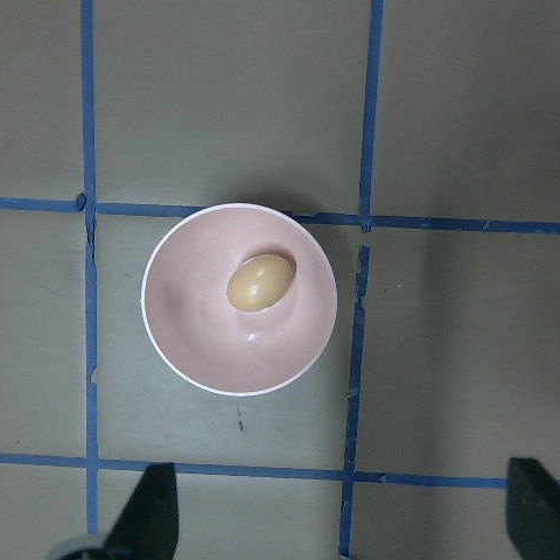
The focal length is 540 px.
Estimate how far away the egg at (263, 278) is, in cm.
45.5
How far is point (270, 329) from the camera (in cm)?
48.1
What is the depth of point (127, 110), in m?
0.461
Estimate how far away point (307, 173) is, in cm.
46.8
